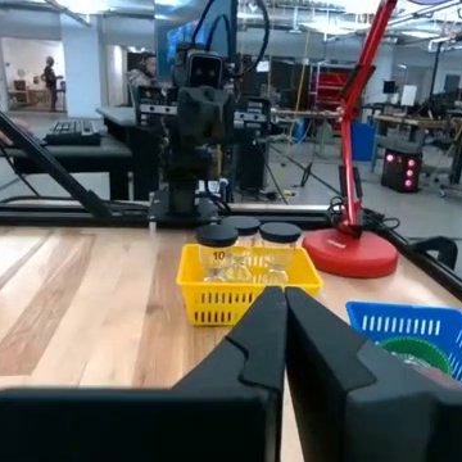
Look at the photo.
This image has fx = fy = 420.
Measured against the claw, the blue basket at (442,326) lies right.
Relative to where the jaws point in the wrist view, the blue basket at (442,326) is 166 mm down.
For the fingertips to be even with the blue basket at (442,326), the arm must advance 246 mm.
